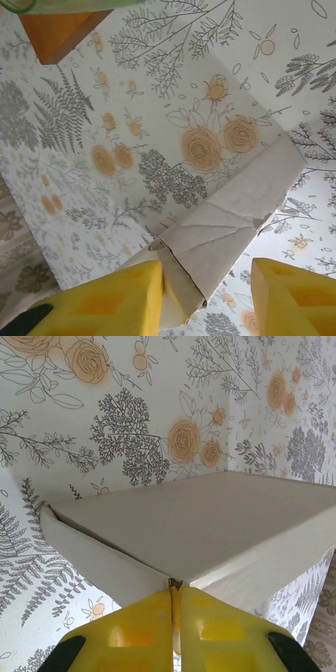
Sideways and up-down adjustment to point the claw at the orange block seen at 59,31? No need to be exact.
=> Left 14 centimetres / up 8 centimetres.
Distance from the jaw tips to the orange block seen at 59,31 along the approach axis? No need to be exact.
=> About 22 centimetres.
